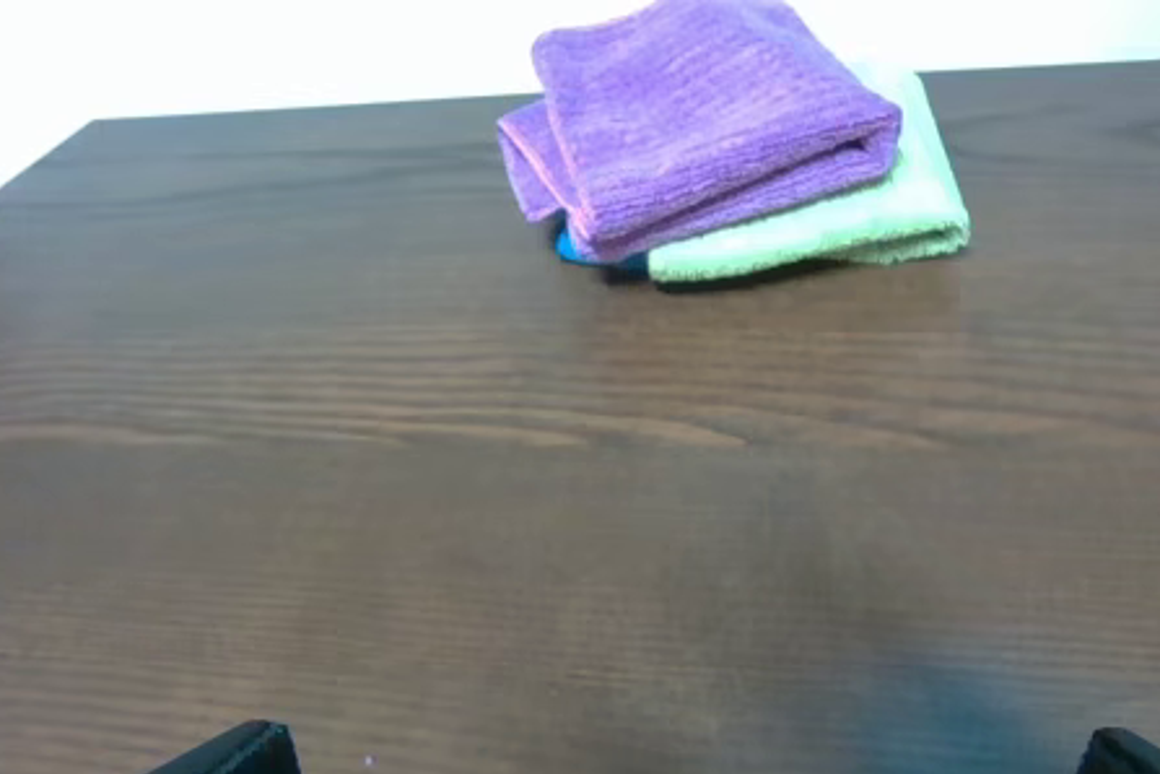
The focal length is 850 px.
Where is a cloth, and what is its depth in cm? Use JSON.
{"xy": [701, 125], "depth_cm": 36.0}
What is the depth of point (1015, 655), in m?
0.249
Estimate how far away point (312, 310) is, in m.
0.420
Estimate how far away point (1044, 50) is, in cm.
55.5
